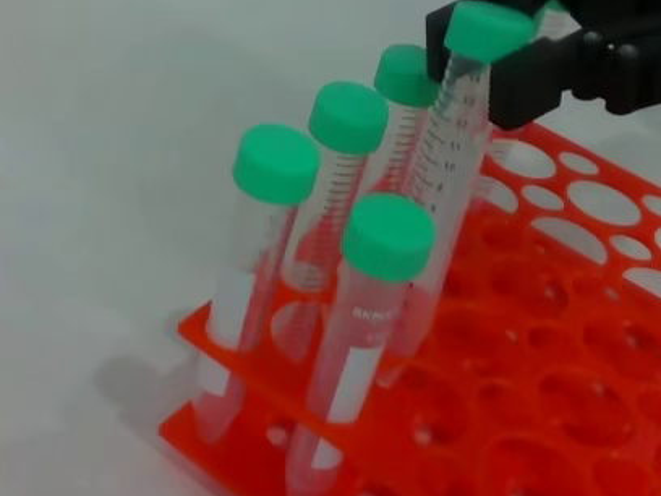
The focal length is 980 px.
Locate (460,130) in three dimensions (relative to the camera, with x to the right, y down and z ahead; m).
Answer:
(0.035, -0.032, 0.270)

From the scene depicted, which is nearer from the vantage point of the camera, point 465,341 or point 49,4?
point 465,341

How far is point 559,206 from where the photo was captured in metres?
0.383

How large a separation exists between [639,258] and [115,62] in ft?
0.838

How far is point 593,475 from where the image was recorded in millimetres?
287

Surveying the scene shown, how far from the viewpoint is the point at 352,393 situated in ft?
0.840

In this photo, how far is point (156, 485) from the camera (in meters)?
0.295

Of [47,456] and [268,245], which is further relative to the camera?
[47,456]

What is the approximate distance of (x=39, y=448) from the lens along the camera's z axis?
294 mm

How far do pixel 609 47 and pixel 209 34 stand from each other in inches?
11.93

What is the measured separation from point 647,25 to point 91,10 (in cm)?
32.8

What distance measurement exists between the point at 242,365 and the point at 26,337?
0.095m

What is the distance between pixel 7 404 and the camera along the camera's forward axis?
11.93 inches

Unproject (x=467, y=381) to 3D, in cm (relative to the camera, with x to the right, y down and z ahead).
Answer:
(3.9, 3.8, 28.7)

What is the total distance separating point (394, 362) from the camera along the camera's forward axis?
0.940 ft

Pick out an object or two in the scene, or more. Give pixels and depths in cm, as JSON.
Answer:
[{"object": "tube", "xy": [456, 124], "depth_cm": 27.0}]

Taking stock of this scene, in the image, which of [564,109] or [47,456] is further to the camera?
[564,109]

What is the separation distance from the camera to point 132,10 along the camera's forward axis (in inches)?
20.18
